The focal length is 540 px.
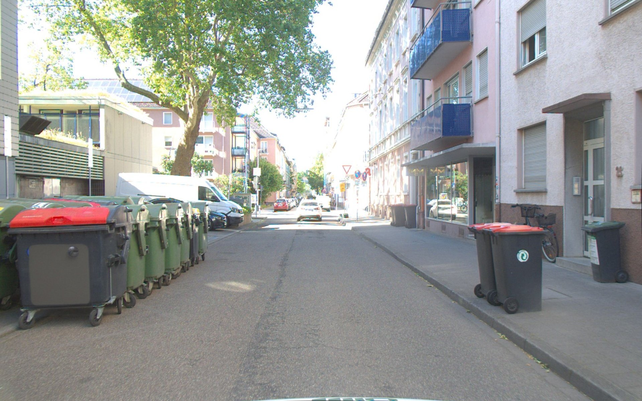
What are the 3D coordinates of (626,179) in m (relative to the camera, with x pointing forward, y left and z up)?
(8.75, -4.87, 0.28)

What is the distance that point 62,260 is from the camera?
21.9ft

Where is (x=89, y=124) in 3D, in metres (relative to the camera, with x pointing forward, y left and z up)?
(34.44, 15.09, 4.44)

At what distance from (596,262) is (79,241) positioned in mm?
7731

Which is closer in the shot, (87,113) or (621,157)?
(621,157)

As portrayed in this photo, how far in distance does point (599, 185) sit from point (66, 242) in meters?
9.02

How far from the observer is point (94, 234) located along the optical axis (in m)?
6.63

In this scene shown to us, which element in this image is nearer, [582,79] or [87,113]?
[582,79]

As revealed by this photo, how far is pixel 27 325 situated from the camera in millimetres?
6668

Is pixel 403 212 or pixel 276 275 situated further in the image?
pixel 403 212

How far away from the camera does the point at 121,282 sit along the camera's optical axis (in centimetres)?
716

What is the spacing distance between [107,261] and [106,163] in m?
28.4

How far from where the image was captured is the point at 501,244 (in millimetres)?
7086

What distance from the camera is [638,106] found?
8449 mm

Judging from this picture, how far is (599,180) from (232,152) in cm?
6130

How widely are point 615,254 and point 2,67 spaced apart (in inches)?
474

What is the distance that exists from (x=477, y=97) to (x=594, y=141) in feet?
21.5

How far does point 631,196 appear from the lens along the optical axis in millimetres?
8663

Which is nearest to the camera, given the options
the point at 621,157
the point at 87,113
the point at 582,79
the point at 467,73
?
the point at 621,157

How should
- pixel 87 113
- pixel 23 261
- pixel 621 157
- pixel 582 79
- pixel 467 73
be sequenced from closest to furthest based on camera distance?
1. pixel 23 261
2. pixel 621 157
3. pixel 582 79
4. pixel 467 73
5. pixel 87 113

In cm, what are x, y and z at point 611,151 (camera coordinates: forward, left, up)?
(911, -480, 73)

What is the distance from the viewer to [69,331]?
654 cm

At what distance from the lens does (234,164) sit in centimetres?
7105
